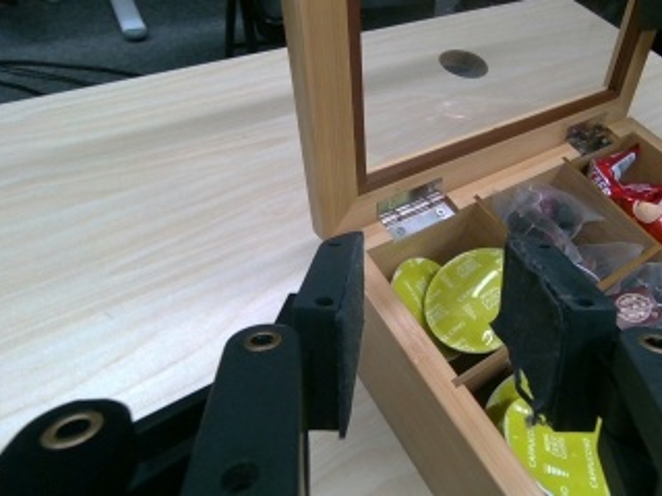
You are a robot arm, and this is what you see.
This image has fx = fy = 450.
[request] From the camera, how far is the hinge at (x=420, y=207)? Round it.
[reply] 22 centimeters.
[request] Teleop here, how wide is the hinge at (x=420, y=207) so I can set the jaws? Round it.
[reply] 2 centimeters.
